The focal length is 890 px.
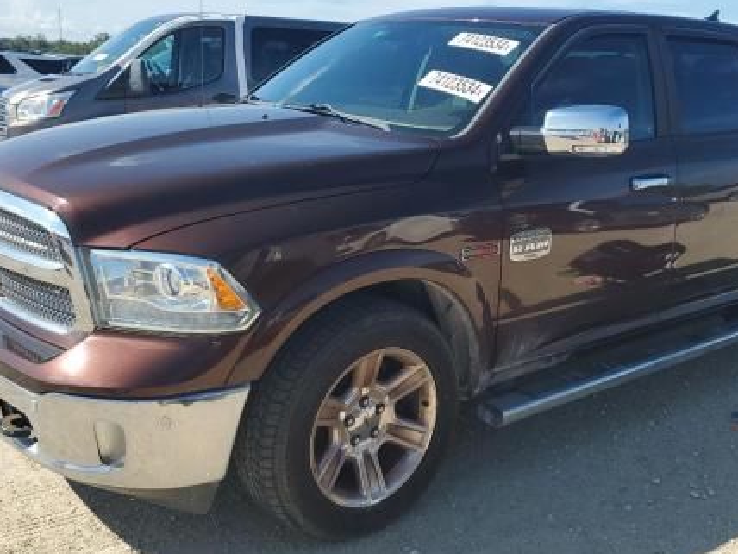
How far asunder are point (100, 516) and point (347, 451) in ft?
3.23

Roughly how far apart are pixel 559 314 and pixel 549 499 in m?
0.77

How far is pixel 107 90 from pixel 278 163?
6.87 metres

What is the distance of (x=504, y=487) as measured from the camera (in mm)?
3716

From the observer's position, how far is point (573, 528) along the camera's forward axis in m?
3.41

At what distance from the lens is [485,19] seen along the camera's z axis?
403cm

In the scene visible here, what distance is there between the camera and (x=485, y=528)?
134 inches

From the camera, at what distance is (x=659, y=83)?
4.19 metres

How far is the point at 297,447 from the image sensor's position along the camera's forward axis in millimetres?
2979

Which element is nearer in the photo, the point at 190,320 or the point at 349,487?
the point at 190,320

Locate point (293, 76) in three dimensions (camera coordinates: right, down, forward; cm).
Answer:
(-37, -100, 446)

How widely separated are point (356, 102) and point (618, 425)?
2023 millimetres

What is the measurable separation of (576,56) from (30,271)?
240 cm

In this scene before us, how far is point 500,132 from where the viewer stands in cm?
346

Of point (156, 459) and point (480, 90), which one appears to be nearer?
point (156, 459)

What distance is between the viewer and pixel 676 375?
5030 mm

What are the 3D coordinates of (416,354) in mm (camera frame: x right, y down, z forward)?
(174, 282, 3234)

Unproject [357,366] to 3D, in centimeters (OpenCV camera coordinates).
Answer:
(-4, 32, 314)

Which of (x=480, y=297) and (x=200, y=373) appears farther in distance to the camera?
(x=480, y=297)

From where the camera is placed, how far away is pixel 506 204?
3.40m

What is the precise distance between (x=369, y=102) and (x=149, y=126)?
96 cm
